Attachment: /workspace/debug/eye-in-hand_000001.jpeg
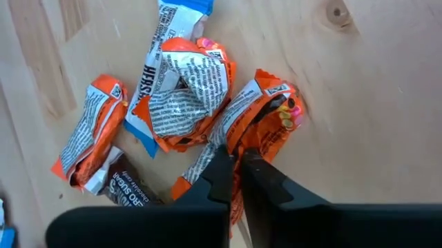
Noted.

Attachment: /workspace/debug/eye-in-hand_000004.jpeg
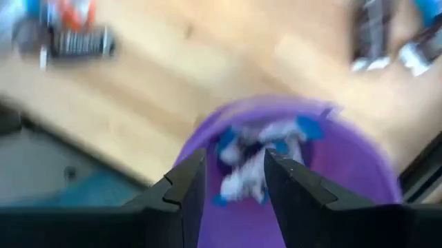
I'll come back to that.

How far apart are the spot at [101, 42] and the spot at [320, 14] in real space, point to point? 216 mm
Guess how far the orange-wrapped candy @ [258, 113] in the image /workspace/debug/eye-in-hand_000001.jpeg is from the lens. 95 mm
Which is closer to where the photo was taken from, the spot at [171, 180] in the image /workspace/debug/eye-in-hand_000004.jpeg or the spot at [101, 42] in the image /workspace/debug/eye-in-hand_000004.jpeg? The spot at [171, 180] in the image /workspace/debug/eye-in-hand_000004.jpeg
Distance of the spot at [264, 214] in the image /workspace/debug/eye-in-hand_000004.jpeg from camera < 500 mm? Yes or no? Yes
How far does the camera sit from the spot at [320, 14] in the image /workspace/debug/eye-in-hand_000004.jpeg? 206 mm
